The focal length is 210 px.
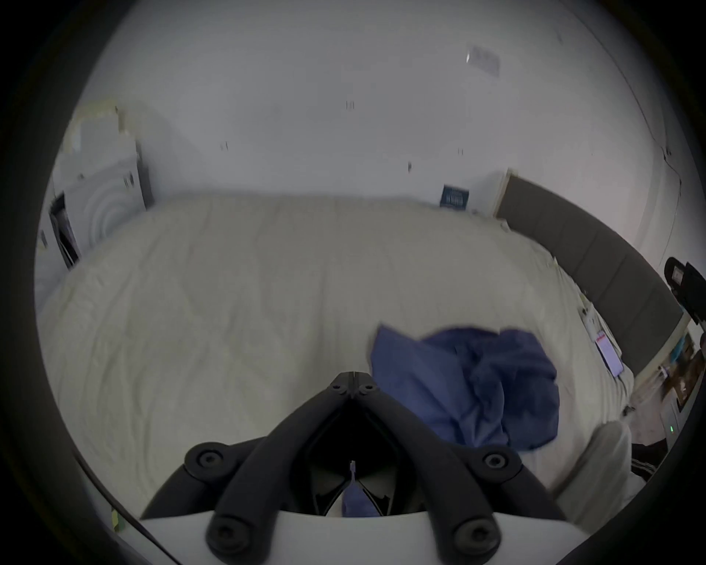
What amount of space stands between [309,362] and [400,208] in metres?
0.751

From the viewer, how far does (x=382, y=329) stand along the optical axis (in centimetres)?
31.8

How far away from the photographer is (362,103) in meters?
0.744

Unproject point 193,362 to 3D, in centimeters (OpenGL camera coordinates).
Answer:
(-23.5, -11.6, -23.4)

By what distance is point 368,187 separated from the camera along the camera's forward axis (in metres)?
1.017

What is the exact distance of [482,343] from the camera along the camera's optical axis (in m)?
0.295

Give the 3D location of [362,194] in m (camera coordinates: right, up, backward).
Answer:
(0.048, 0.471, -1.041)

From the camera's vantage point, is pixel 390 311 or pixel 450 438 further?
pixel 390 311

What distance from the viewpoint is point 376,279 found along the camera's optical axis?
433 mm

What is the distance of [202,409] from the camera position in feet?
0.613

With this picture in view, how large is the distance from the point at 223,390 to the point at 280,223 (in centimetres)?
50.6

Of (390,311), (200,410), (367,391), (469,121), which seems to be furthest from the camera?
(469,121)

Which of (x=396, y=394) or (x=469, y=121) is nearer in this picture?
(x=396, y=394)

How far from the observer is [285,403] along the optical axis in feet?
0.733

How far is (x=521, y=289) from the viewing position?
1.530ft

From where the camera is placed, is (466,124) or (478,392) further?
(466,124)

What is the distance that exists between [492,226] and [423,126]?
60.4cm

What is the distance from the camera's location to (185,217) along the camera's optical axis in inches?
24.12

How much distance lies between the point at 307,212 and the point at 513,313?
693 mm

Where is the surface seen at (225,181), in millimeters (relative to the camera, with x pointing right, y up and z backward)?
(-707, 561, -919)

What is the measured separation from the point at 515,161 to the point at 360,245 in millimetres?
1235

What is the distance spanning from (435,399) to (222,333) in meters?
0.323

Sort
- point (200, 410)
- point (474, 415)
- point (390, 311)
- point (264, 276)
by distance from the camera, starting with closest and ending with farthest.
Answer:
point (200, 410) < point (474, 415) < point (390, 311) < point (264, 276)
